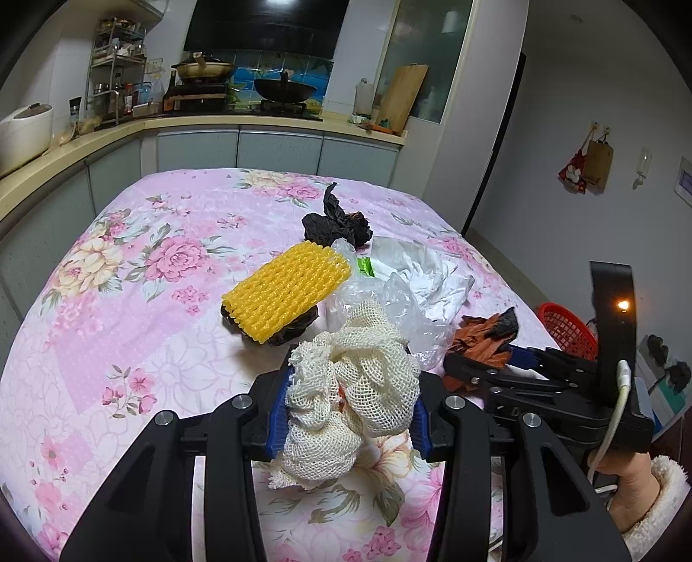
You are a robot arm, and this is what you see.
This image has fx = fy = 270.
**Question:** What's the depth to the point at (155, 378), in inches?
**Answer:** 5.7 inches from the camera.

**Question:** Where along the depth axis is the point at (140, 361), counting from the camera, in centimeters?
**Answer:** Depth: 15.1 centimeters.

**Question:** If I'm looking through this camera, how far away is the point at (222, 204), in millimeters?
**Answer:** Maybe 359 millimeters.

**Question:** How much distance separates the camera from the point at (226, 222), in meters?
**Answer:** Roughly 0.324 meters.

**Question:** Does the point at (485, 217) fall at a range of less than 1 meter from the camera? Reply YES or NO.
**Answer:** NO

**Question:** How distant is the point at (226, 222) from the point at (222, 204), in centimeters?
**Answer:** ~5.9 centimeters

